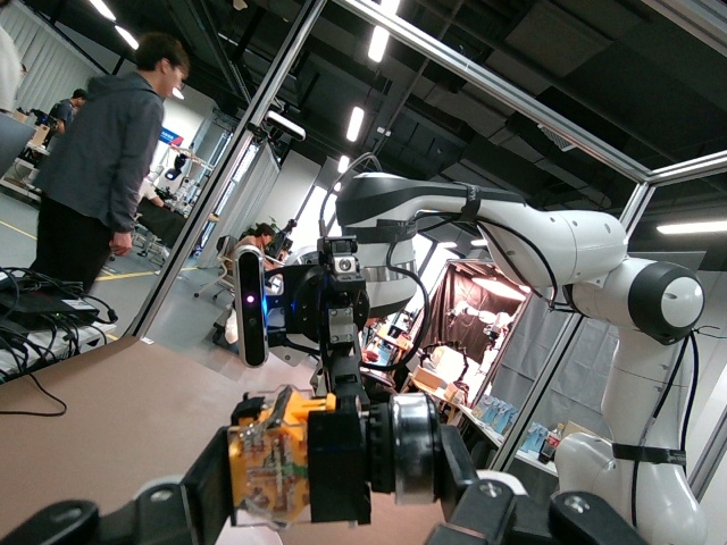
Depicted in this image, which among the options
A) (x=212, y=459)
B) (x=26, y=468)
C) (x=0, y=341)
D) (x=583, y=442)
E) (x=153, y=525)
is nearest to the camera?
(x=153, y=525)

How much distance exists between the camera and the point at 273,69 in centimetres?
125.0

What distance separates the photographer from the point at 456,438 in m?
0.145

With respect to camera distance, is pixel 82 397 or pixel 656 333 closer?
pixel 656 333

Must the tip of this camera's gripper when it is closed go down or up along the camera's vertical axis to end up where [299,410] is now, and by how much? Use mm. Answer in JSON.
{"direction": "up", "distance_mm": 19}

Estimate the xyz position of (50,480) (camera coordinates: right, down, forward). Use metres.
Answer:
(-0.456, 0.293, 0.629)

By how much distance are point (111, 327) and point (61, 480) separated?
0.703m

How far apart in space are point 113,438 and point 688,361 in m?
0.945

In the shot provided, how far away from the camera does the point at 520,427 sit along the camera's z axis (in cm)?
150.4

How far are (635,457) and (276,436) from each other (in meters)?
0.695

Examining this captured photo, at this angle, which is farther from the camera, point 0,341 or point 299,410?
point 0,341

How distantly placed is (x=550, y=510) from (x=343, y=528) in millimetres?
844

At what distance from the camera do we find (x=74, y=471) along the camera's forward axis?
670 mm

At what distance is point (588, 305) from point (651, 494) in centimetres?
28.2

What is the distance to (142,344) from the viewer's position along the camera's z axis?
1.285 m

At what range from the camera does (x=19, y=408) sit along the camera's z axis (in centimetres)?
74.8

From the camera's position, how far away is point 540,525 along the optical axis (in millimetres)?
104

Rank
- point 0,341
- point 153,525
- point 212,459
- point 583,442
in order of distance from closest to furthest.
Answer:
1. point 153,525
2. point 212,459
3. point 583,442
4. point 0,341

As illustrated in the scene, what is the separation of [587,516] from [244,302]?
288 millimetres

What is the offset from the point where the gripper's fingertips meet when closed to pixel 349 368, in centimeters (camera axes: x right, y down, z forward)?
(-0.4, 1.1, 19.1)

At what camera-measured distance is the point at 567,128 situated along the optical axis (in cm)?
132.1

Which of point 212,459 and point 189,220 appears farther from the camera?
point 189,220

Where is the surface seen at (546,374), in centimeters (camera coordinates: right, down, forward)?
(60.9, 32.8, 148.6)

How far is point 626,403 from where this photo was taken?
645 millimetres

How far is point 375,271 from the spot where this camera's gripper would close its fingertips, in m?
0.334

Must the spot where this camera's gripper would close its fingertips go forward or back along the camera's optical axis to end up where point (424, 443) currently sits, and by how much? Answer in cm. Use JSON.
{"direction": "back", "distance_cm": 2.4}

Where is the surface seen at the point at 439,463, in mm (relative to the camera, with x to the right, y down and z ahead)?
(23, 60, 141)
